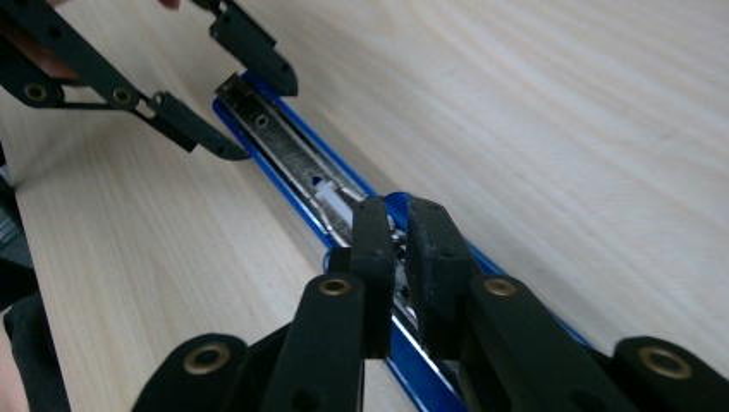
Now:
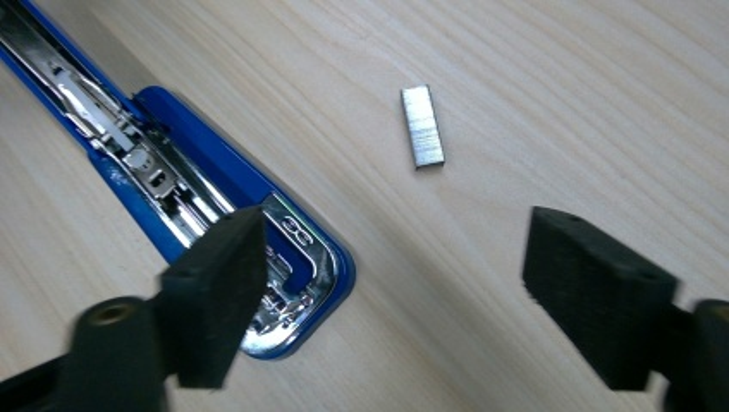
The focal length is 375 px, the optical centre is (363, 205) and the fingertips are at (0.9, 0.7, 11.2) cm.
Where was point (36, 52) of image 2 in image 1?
[298, 161]
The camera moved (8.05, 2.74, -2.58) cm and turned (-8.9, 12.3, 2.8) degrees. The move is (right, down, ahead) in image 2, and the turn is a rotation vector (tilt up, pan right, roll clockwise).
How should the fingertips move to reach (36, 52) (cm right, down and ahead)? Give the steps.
Match in image 1: (298, 161)
Lens distortion: small
Without the rotation = (298, 161) rotated by (8.9, -12.3, -2.8) degrees = (203, 101)
Parallax in x = 203 - 36 = 167 px
Pixels from centre = 203 - 363 = -160 px
Depth = (focal length × move right - pixels from centre × move ahead) / parallax = (375 × 8.05 - (-160) × (-2.58)) / 167 = (3018.75 - 412.8) / 167 = 2605.95 / 167 = 15.6 cm
Right of the camera = (x - centre x) × depth / focal length = (36 - 363) × 15.6 / 375 = -13.6 cm
Down from the camera = (y - centre y) × depth / focal length = (52 - 205) × 15.6 / 375 = -6.4 cm
From the fingertips = (right, down, depth) - fingertips = (-13.6, -6.4, 15.6) - (0.9, 0.7, 11.2) = (-14.5, -7.1, 4.4) cm
If I closed now, would that point be between the fingertips? no
